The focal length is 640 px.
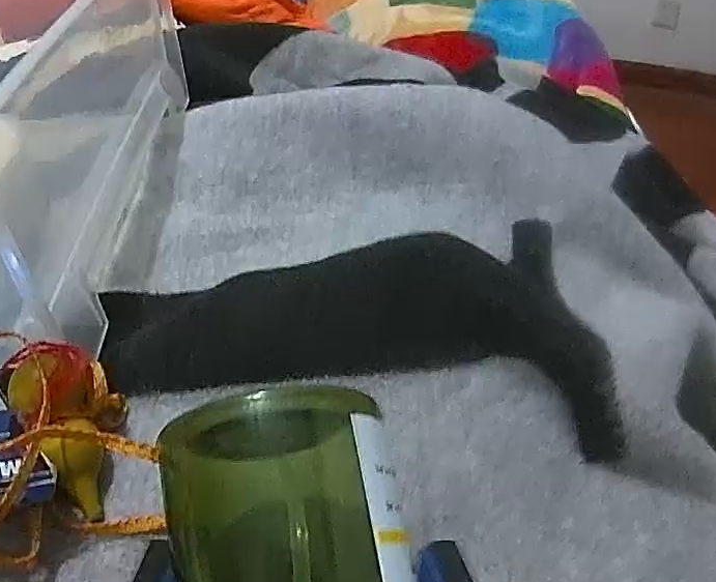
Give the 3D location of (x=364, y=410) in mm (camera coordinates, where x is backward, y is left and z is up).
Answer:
(-102, -1, -19)

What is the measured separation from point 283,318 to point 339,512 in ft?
0.266

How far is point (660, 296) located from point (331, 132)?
12.1cm

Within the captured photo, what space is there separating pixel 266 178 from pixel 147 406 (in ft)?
0.312

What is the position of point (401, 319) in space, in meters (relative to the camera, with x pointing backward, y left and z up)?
(-0.166, -0.011, -0.007)

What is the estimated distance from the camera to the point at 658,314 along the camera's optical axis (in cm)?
16.0

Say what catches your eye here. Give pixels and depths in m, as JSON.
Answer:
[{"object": "blanket", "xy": [411, 210], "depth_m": 0.206}]

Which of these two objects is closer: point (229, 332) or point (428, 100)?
point (229, 332)

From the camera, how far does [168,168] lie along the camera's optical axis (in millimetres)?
222

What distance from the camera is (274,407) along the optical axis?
0.318 ft

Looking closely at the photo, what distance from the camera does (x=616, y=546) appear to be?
0.125 metres

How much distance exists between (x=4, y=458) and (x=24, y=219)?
2.06 inches

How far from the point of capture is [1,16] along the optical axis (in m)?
0.226

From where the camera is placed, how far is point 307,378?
15.8 centimetres

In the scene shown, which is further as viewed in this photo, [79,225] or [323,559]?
[79,225]

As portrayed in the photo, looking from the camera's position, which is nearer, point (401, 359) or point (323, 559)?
point (323, 559)

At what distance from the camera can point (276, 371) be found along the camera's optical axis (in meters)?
0.159

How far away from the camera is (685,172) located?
4.700 feet
